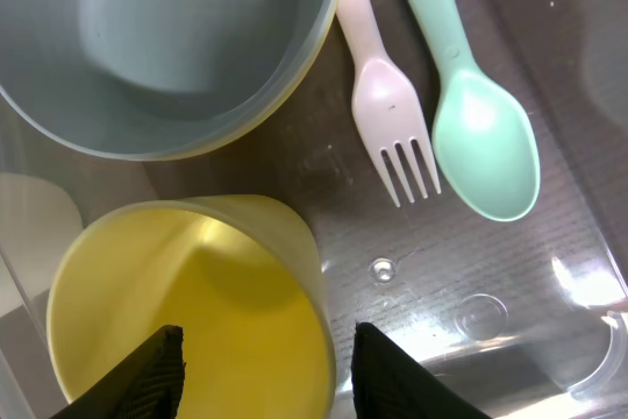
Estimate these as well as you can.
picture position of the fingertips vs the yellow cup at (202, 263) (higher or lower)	lower
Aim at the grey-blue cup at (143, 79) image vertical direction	up
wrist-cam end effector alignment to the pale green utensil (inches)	right: 3.5, up: 1.4
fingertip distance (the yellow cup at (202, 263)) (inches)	3.0
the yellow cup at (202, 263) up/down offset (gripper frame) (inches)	down: 0.9
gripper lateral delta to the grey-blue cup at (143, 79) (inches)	left: 1.9
